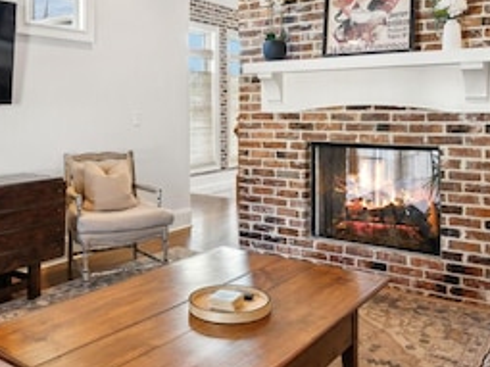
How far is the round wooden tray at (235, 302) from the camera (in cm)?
192.8
